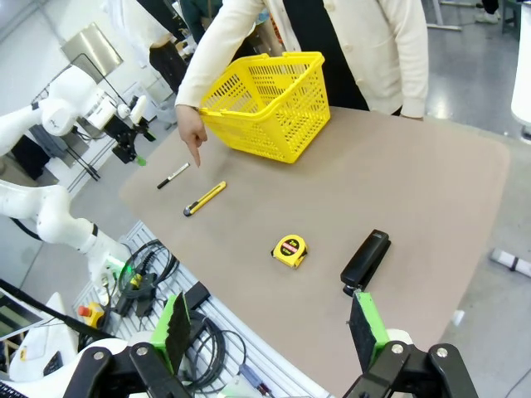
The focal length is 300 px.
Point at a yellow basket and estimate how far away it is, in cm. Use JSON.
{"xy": [280, 108], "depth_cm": 62.3}
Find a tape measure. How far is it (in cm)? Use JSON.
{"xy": [290, 250], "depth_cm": 56.6}
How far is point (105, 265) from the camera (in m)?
0.98
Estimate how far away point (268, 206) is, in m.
0.70
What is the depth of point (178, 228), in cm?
80.2
